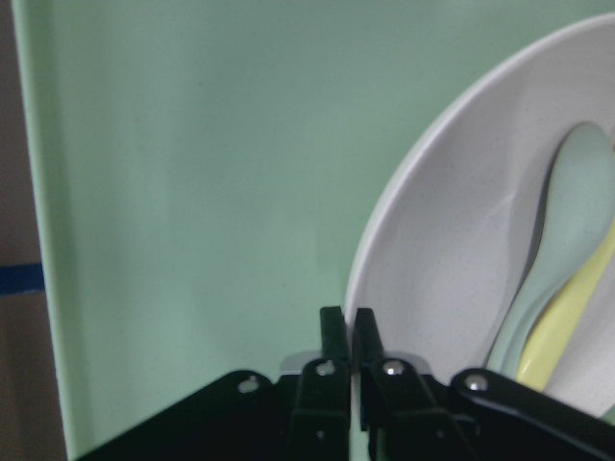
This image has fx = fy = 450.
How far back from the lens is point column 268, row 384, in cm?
11.1
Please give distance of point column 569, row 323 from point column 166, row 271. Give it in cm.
18.0
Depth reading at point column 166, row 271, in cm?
16.0
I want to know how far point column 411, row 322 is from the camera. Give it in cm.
18.8
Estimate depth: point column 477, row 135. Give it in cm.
16.4
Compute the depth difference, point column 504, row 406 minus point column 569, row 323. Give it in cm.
-11.2
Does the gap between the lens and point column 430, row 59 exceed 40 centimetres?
no
